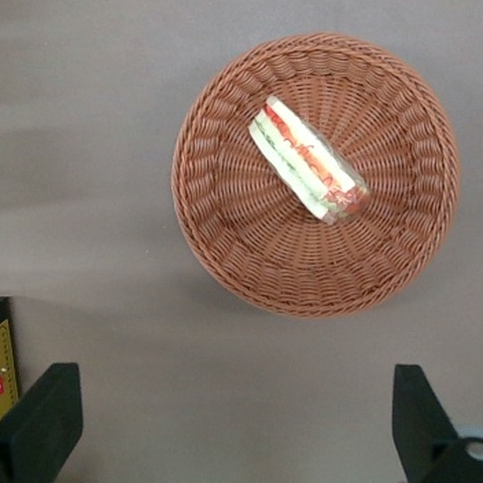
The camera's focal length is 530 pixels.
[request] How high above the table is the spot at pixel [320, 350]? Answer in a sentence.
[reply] It's 0.0 cm up.
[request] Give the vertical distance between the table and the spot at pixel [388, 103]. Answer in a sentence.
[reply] It's 2.1 cm up.
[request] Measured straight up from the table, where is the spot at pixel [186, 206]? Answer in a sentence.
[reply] It's 5.3 cm up.
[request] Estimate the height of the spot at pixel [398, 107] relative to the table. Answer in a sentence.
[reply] It's 2.8 cm up.
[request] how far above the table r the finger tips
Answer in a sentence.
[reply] The tips are 44.5 cm up.
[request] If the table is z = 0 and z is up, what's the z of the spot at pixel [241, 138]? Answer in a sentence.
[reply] Its height is 1.6 cm.
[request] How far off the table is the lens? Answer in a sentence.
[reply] The camera is at 59.6 cm.
